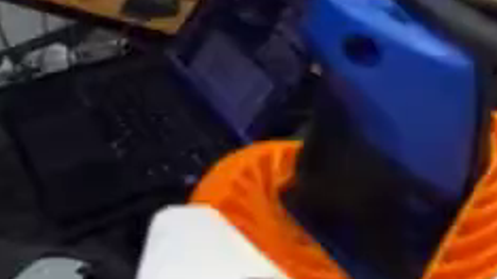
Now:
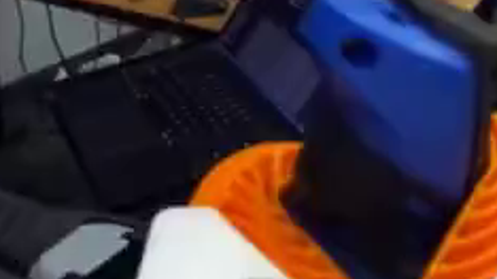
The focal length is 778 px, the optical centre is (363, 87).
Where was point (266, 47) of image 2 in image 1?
[217, 60]
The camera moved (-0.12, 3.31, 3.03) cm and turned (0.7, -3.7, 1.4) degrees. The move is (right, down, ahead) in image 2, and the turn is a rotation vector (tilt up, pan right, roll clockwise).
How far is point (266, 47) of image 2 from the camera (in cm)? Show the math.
In image 1: (217, 60)
Lens distortion: small
Corrected for the turn = (217, 60) rotated by (-0.7, 3.7, -1.4) degrees = (268, 73)
Disparity in y = 73 − 47 = 26 px
Pixels from centre = 73 − 87 = -14 px
Depth = (focal length × move down − pixels from centre × move ahead) ÷ disparity = (778 × 3.31 − (-14) × 3.03) ÷ 26 = (2575.18 − (-42.42)) ÷ 26 = 2617.6 ÷ 26 = 100.7 cm
